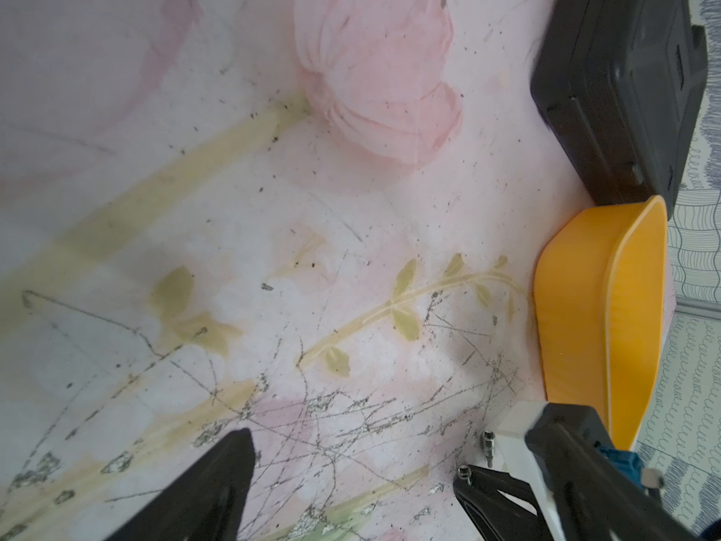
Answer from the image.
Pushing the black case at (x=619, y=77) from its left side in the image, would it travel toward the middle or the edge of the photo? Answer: The edge
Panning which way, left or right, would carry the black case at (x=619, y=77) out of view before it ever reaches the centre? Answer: Left
